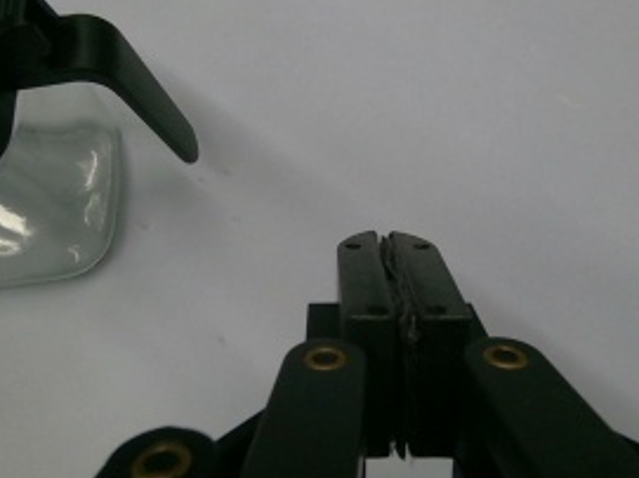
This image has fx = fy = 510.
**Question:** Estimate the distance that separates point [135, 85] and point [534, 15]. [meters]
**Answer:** 0.172 metres.

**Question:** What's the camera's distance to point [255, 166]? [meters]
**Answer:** 0.197 metres.

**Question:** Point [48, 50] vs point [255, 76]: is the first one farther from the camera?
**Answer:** No.

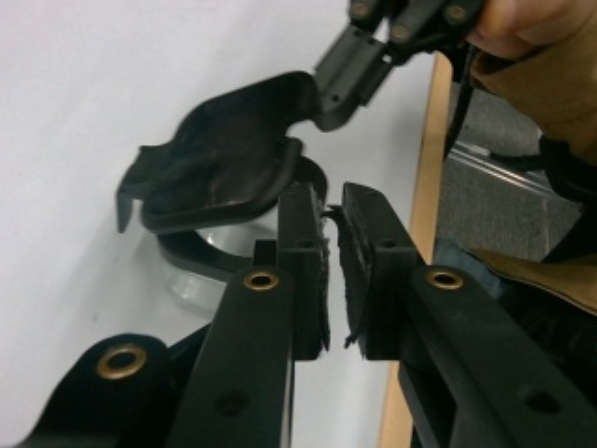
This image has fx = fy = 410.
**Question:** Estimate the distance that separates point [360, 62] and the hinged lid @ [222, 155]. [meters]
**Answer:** 0.067 metres.

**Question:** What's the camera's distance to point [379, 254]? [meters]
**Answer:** 0.081 metres.

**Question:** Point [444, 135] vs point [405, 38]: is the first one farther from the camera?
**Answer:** Yes.

